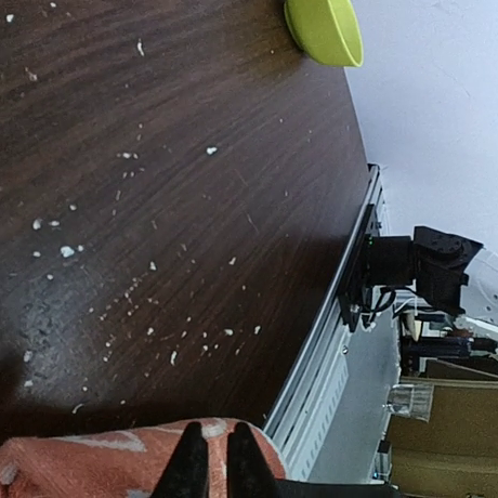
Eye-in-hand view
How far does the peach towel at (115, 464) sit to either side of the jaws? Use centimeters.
3cm to the left.
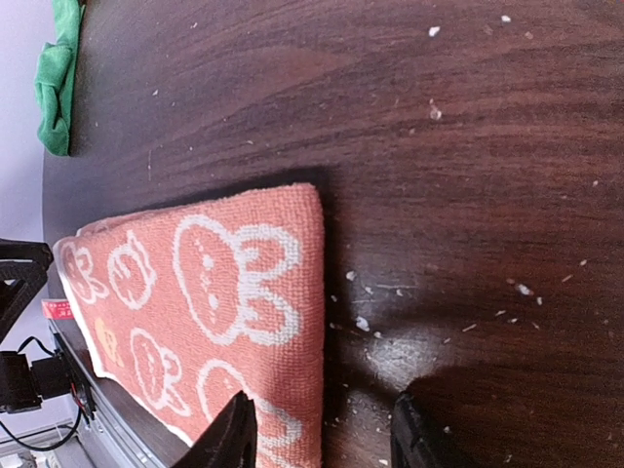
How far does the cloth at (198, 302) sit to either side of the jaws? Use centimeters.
5cm to the left.
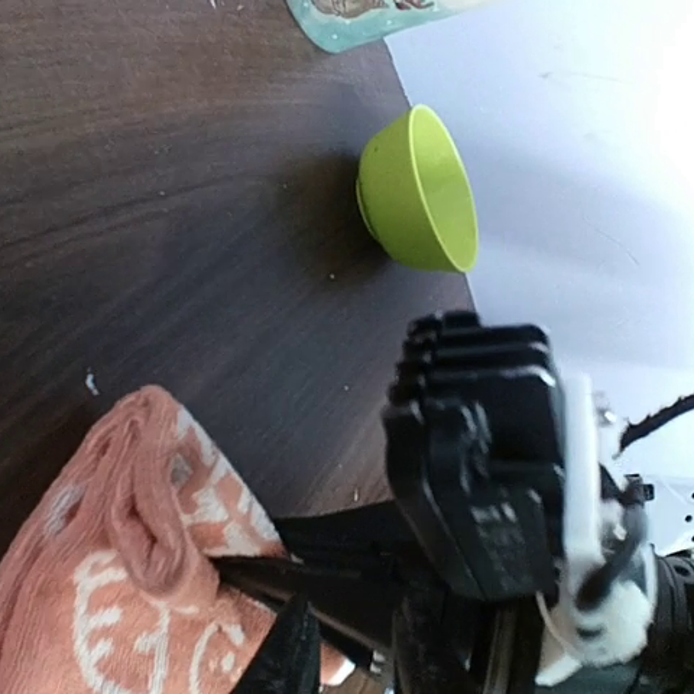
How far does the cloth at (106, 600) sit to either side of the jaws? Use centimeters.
7cm to the left.
